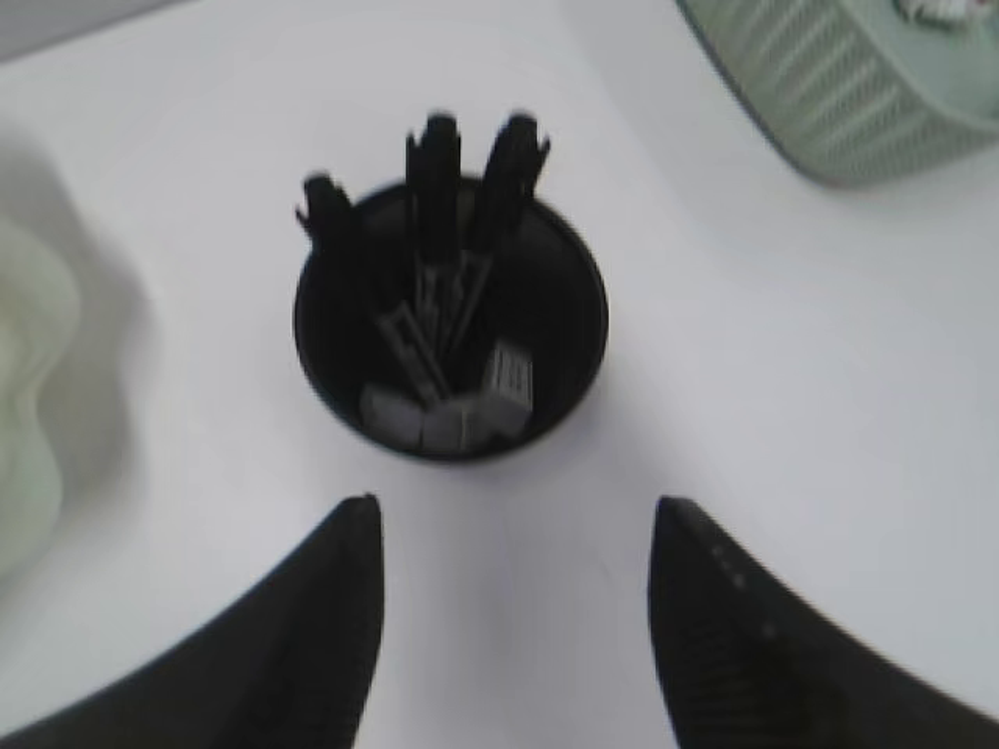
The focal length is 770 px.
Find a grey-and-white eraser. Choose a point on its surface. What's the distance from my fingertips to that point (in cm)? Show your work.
Where the fingertips would meet: at (514, 551), depth ~ 12.0 cm
Grey-and-white eraser: at (504, 398), depth ~ 20.7 cm
Ahead = object depth - fingertip depth = 20.7 - 12.0 = 8.7 cm
Right of the fingertips ~ -0.1 cm
Down from the fingertips ~ -1.8 cm
Straight-line distance = sqrt(ahead**2 + right**2 + down**2) = sqrt(8.7**2 + (-0.1)**2 + (-1.8)**2) = 8.9 cm
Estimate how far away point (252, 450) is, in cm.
28.5
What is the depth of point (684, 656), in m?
0.102
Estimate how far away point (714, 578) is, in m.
0.091
